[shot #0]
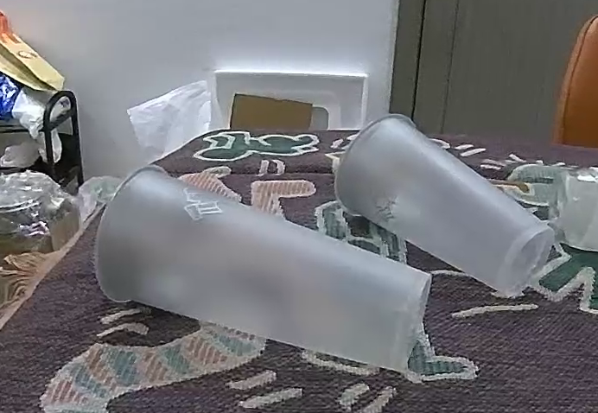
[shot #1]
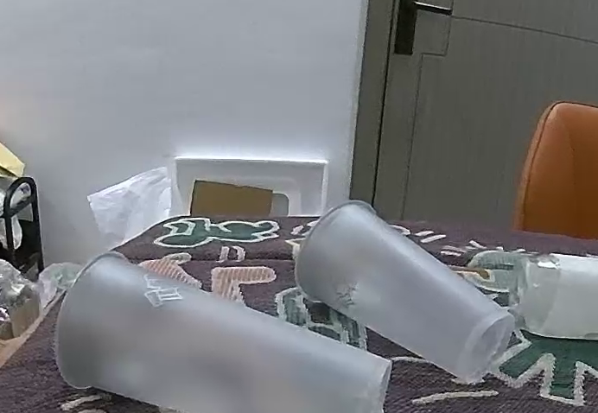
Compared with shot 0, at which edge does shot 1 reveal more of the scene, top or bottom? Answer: top
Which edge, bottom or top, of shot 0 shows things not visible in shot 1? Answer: bottom
